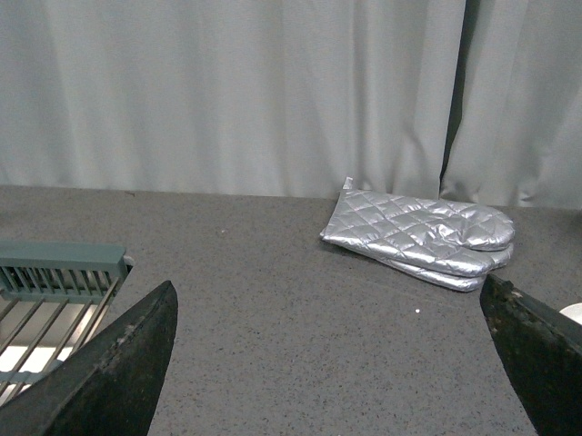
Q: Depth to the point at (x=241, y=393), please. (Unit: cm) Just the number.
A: 34.9
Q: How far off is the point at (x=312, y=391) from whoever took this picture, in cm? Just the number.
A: 35.3
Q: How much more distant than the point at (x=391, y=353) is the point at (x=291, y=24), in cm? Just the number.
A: 13.7
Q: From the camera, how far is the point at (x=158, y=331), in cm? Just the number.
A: 8.5
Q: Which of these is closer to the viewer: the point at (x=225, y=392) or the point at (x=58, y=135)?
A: point at (x=225, y=392)
